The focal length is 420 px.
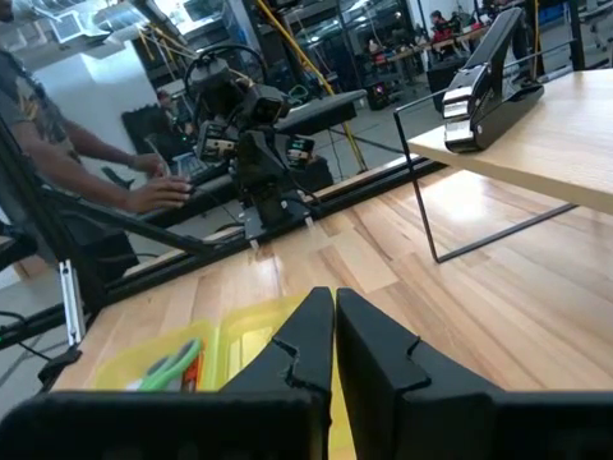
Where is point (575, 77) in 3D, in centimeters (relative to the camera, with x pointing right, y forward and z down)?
(27.1, 41.6, -15.4)

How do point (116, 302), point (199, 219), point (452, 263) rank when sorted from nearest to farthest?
point (452, 263) < point (116, 302) < point (199, 219)

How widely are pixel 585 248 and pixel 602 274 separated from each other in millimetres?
49

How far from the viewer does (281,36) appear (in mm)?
1469

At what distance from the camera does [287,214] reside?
773 millimetres

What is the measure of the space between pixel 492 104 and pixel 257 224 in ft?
1.72

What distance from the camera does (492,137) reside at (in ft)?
1.05

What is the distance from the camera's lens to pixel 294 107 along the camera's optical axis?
5.127 ft

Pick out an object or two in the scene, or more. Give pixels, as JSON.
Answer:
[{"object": "person", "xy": [7, 115]}]

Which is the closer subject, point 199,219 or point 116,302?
point 116,302

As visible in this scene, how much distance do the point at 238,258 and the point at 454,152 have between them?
49.0 cm

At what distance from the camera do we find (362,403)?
79 millimetres

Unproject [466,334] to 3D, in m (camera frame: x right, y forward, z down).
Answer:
(0.145, 0.372, 0.094)

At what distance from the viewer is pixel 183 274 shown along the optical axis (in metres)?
0.77

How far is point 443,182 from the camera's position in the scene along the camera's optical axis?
2.379 feet

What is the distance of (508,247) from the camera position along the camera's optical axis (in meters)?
0.47

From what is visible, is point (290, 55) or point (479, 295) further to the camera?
point (290, 55)

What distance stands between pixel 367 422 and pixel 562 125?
0.31 metres
